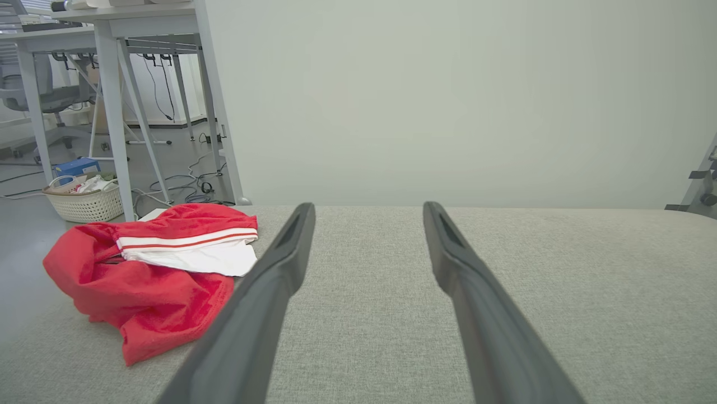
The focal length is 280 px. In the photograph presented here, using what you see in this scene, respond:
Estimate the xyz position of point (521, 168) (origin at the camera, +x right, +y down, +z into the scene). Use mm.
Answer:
(401, -60, 658)

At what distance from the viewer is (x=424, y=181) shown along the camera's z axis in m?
0.703

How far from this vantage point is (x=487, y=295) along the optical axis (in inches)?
2.60

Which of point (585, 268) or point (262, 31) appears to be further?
point (262, 31)

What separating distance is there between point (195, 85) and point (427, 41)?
2582 millimetres

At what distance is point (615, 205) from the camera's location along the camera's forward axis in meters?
0.667

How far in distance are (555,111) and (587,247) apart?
35.9cm

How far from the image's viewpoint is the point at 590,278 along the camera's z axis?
0.312m

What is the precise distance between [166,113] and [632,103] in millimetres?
2896

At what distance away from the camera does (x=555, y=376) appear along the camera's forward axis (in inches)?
1.93

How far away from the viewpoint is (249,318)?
0.062 metres

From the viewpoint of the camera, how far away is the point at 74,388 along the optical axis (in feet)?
0.687

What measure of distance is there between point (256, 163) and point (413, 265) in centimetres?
55.8

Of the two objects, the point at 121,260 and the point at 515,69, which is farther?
the point at 515,69

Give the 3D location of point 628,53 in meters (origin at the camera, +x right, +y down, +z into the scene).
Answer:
(0.552, -0.284, 0.523)

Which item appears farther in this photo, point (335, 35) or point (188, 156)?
point (188, 156)

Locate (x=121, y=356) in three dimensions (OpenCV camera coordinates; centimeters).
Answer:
(-21.3, 14.8, 23.6)

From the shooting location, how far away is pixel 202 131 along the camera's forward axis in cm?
245.6

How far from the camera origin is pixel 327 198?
0.758 meters

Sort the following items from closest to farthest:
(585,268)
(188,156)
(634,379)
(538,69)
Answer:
1. (634,379)
2. (585,268)
3. (538,69)
4. (188,156)

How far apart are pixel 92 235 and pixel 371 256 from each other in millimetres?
301

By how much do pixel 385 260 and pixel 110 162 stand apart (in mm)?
2297

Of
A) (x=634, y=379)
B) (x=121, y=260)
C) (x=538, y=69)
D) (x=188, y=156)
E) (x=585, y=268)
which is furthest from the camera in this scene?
(x=188, y=156)
